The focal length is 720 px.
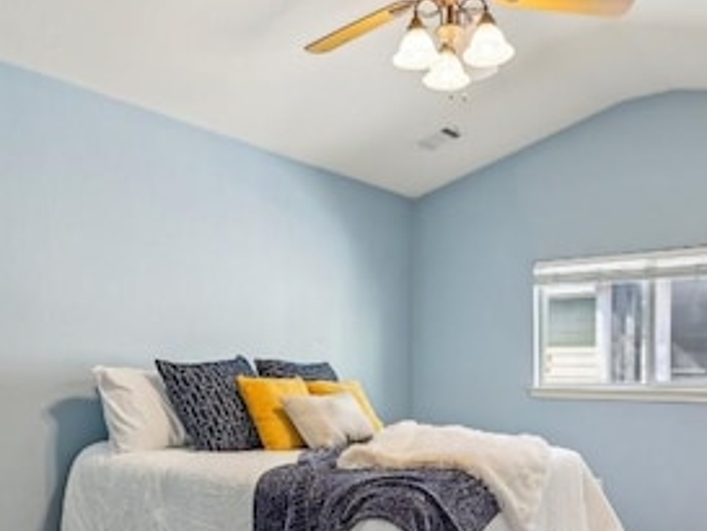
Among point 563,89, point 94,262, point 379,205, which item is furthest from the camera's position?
point 379,205

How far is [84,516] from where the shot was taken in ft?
9.58

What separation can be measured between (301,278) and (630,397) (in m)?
2.14

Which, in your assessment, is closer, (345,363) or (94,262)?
(94,262)

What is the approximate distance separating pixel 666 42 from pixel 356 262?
229 cm

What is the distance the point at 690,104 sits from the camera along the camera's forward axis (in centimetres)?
421

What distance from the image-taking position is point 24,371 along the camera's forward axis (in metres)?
3.09

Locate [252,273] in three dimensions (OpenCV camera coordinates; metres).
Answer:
(-0.57, 0.07, 4.20)

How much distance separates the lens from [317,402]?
10.4ft

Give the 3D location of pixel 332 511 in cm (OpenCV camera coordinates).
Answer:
(-6, 73, 203)

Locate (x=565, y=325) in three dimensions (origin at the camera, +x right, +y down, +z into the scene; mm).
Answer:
(1423, 417, 4705)

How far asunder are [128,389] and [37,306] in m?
0.52

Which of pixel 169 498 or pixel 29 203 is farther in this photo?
pixel 29 203

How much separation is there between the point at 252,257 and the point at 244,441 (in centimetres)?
136

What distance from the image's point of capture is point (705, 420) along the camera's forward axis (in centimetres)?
391

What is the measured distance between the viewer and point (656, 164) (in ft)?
14.1

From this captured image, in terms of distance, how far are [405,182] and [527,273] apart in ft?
3.58

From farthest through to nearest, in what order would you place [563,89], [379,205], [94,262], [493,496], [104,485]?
[379,205] > [563,89] > [94,262] > [104,485] > [493,496]

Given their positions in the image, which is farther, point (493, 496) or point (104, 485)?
point (104, 485)

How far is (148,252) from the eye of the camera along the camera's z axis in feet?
12.0

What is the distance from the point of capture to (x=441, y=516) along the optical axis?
6.54 ft

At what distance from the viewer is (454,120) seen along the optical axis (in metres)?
4.42

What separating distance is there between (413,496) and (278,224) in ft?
8.75
